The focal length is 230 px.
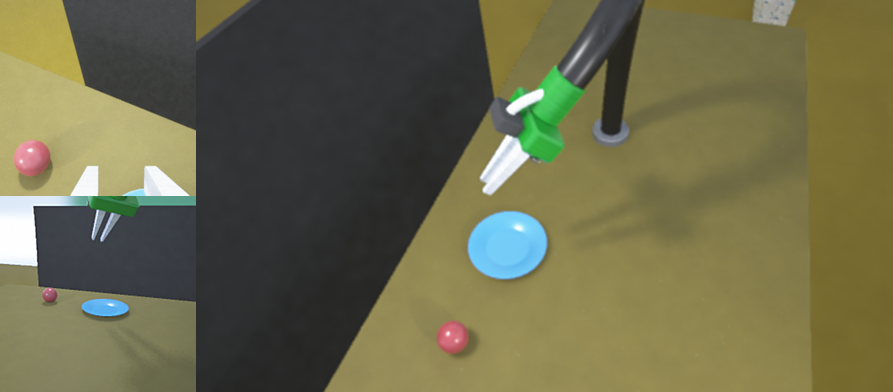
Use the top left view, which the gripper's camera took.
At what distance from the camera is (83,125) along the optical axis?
437 mm

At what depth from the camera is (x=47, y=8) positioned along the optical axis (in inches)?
85.22

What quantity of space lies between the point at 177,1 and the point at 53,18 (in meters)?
1.656

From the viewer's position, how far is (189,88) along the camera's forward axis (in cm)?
76.3

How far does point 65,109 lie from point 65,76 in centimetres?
113.8

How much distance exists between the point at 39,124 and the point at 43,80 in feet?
0.385

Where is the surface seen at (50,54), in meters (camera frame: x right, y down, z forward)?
(-0.353, -0.325, 1.745)

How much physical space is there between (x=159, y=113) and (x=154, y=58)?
291 mm

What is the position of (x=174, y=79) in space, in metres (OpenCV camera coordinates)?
(0.259, -0.063, 0.770)

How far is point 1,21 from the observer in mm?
2137

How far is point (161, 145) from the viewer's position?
1.283ft

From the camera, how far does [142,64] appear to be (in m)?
0.804

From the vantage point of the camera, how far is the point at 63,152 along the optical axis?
1.338 ft

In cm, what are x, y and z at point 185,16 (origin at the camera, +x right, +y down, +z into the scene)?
(22.4, -21.0, 58.7)

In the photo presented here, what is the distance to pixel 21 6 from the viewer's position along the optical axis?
225.9 centimetres

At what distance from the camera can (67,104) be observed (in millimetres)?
474
